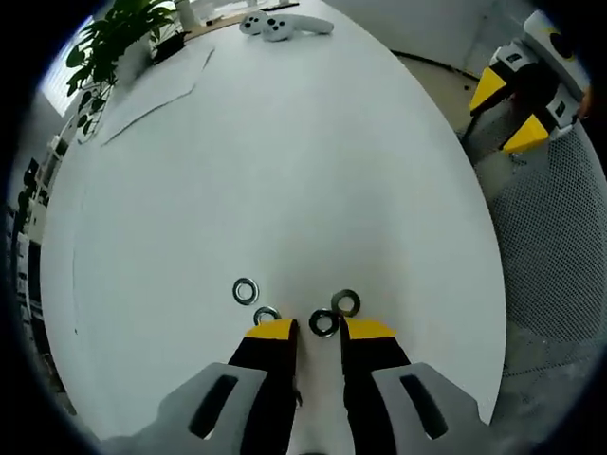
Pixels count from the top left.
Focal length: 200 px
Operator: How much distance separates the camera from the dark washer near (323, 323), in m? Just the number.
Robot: 0.125
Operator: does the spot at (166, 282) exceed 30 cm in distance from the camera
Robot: No.
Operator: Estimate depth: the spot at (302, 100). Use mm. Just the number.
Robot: 180
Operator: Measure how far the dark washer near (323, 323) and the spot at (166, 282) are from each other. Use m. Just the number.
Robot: 0.133
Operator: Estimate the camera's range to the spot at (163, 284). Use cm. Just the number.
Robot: 13.1
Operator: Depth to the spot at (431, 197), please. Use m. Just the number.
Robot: 0.149
